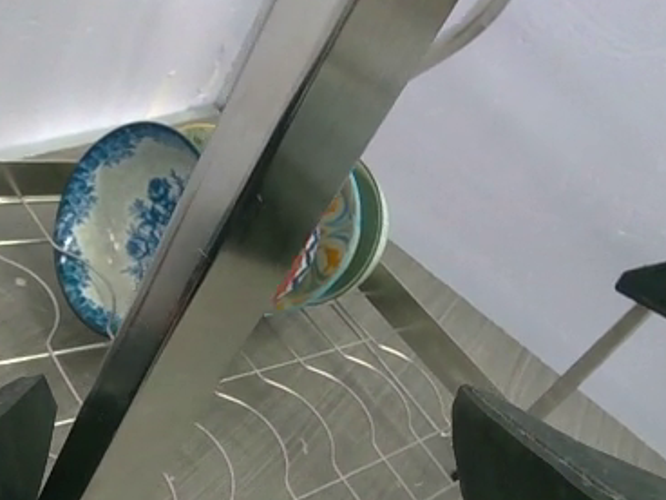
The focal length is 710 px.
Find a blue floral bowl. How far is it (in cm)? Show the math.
Position in the image: (123, 187)
Edge pixels: (70, 307), (154, 123)
Size in the image = √((154 − 70)² + (307 − 123)²) = 202 px
Real size ≈ 11.4 cm
Distance from the camera = focal length × real size ÷ size in the image = 710 × 11.4 ÷ 202 = 40.1 cm
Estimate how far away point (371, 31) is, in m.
0.090
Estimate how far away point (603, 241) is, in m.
0.699
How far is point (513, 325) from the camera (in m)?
0.774
